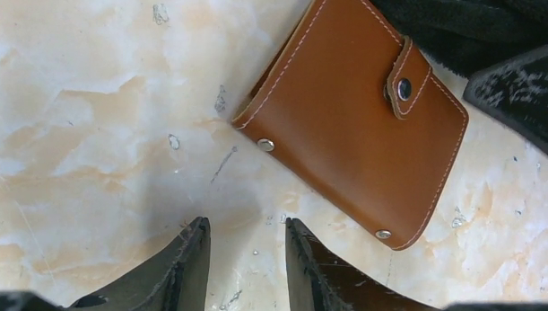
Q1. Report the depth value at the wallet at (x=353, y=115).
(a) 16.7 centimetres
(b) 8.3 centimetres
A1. a

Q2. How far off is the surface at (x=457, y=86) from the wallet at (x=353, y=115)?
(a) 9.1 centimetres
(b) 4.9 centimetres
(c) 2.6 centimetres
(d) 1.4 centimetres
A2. a

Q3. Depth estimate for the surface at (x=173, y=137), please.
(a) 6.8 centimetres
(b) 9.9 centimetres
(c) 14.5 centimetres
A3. c

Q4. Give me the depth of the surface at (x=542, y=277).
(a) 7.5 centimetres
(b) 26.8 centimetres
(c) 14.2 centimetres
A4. b

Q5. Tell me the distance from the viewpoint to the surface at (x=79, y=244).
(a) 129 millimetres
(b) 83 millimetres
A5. a

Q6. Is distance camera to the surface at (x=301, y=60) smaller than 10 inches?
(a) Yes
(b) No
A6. a

